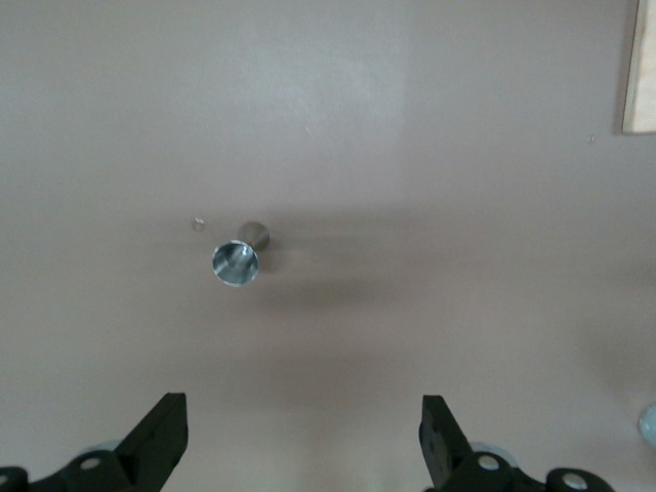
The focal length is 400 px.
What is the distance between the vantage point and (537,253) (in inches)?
21.10

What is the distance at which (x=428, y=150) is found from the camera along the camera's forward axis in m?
0.494

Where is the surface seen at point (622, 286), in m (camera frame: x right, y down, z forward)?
(0.409, 0.051, 0.553)

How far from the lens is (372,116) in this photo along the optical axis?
48.1cm

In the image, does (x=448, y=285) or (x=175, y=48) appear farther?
(x=448, y=285)

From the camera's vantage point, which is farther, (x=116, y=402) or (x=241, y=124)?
(x=116, y=402)

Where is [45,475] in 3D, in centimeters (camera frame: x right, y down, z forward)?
(-43.7, 34.3, 60.2)

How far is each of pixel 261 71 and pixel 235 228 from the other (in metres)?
0.192

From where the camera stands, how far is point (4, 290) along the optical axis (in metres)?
0.521

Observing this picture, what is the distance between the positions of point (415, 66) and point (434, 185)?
0.471ft

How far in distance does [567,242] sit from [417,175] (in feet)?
0.748

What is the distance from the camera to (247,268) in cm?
42.4

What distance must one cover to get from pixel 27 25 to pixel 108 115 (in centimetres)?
11.9

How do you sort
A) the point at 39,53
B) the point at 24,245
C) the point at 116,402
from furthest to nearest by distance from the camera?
the point at 116,402
the point at 24,245
the point at 39,53

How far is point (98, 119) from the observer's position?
469mm

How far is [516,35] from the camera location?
462 millimetres

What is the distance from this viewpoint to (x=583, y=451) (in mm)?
629

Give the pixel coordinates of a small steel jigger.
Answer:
(237, 260)
